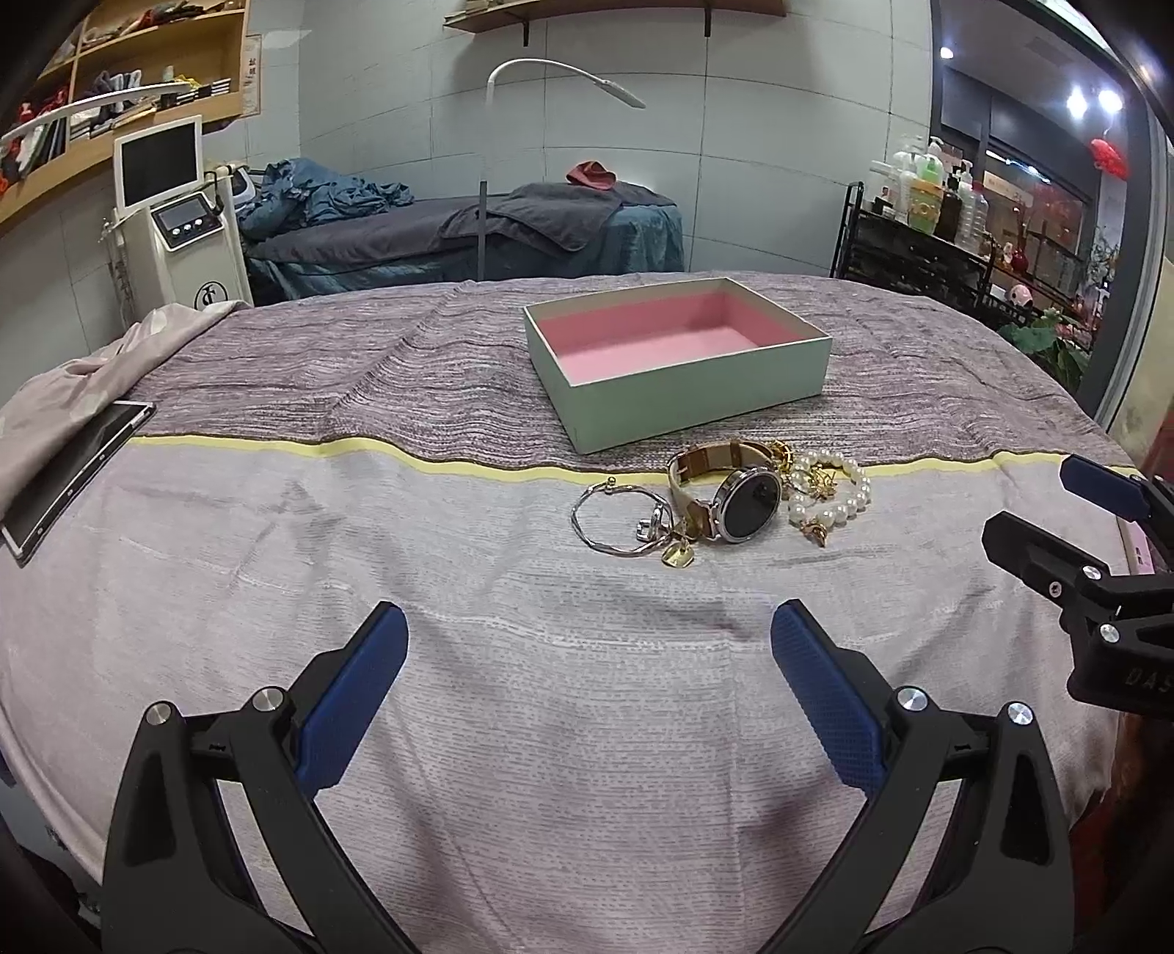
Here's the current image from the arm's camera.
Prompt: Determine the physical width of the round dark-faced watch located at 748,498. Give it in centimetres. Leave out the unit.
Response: 5.6

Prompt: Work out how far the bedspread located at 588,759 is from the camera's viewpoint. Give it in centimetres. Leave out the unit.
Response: 13.3

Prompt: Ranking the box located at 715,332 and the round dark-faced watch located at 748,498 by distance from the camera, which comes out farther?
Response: box

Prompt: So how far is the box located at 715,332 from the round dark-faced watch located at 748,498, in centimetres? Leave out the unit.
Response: 25.0

